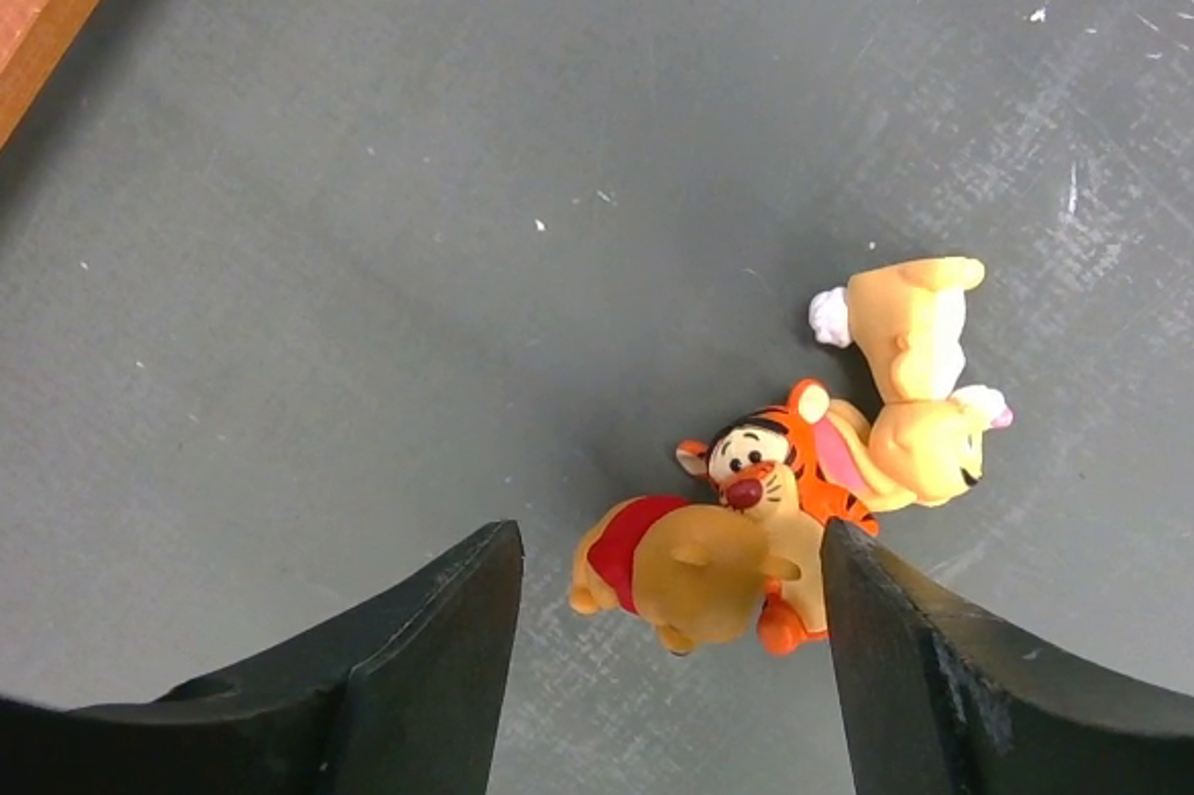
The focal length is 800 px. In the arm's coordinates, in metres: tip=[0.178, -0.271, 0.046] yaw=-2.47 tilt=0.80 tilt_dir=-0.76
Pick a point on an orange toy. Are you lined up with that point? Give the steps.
Orange toy: at (685, 565)
Going straight down, the gripper lands at: (667, 541)
Error right in the picture ≈ 0.005 m
Error up in the picture ≈ -0.002 m
Picture right, in the arm's axes = (cos(yaw), sin(yaw)) = (cos(-2.47), sin(-2.47)) = (-0.783, -0.622)
Picture up, in the arm's axes = (-sin(yaw), cos(yaw)) = (0.622, -0.783)
Move = error right * picture right + error up * picture up = 0.005 * (-0.783, -0.622) + (-0.002) * (0.622, -0.783) = (-0.005, -0.002) m
Target = tip + move = (0.178, -0.271) + (-0.005, -0.002) = (0.173, -0.273) m
Distance to move = sqrt((-0.005)^2 + (-0.002)^2) = 0.005 m
Lined up (within 0.02 m)? 0.005 < 0.02, so yes
